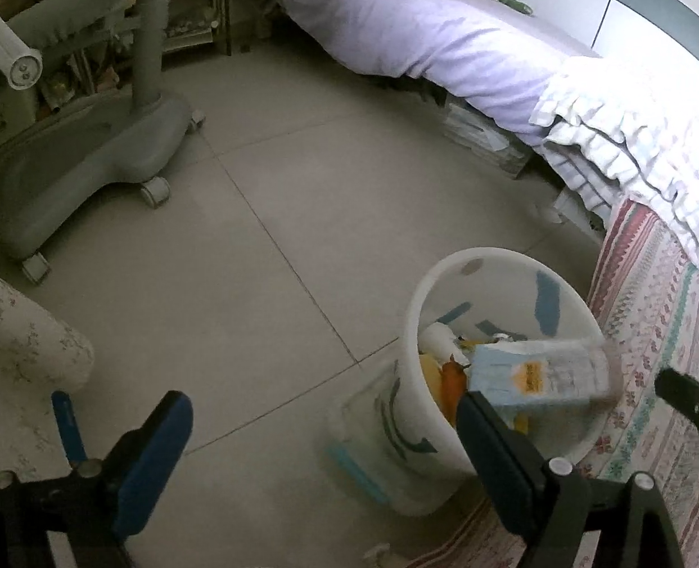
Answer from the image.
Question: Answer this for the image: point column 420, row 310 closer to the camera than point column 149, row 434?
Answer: no

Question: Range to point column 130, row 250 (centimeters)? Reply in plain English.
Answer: Point column 130, row 250 lies at roughly 57.6 centimetres from the camera.

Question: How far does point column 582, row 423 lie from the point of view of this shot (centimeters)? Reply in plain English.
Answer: Along the camera's viewing axis, point column 582, row 423 is 20.9 centimetres out.

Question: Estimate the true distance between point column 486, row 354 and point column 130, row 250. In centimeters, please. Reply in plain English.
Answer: As the crow flies, point column 486, row 354 to point column 130, row 250 is 63.7 centimetres.

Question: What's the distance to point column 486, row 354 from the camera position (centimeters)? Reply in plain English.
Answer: In this image, the depth of point column 486, row 354 is roughly 22.8 centimetres.

